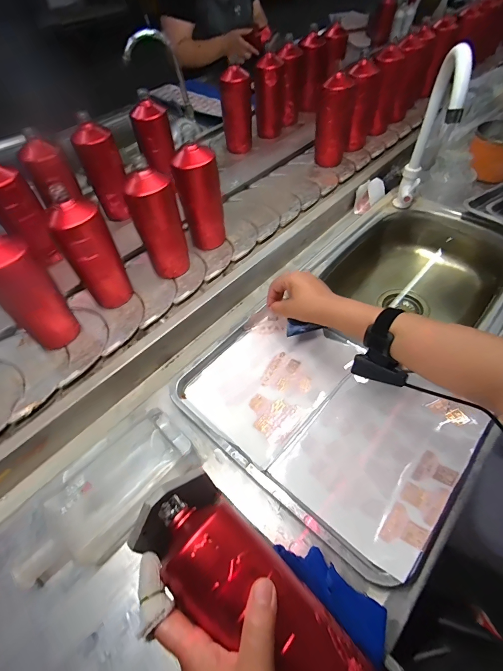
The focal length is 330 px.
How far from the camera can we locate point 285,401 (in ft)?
1.62

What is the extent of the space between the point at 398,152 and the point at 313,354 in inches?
27.83

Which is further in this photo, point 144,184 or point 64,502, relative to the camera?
point 144,184

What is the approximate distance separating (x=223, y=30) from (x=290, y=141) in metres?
0.83

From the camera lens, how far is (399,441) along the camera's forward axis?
44.2 centimetres

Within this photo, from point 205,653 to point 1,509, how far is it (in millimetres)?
383

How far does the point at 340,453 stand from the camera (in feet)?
1.45

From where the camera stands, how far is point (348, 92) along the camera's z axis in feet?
2.54

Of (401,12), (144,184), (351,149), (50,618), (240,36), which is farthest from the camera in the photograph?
(401,12)

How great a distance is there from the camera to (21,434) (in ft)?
1.52

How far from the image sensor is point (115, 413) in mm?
548

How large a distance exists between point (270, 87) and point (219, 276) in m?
0.61

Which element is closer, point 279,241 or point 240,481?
point 240,481

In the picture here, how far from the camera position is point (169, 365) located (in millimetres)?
593

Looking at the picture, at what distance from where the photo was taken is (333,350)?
1.772ft

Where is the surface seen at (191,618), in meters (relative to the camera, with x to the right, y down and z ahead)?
(-0.047, 0.222, 0.260)

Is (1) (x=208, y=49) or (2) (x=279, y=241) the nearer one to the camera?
(2) (x=279, y=241)

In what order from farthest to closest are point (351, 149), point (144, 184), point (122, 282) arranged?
point (351, 149) > point (122, 282) > point (144, 184)

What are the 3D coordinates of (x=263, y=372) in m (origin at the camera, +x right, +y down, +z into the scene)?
(0.020, 0.059, 0.529)

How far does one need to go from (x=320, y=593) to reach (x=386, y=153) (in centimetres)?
102.5

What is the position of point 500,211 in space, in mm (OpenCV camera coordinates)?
(538, -269, 715)

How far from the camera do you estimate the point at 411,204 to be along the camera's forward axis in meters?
0.79

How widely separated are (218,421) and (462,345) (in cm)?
31.8
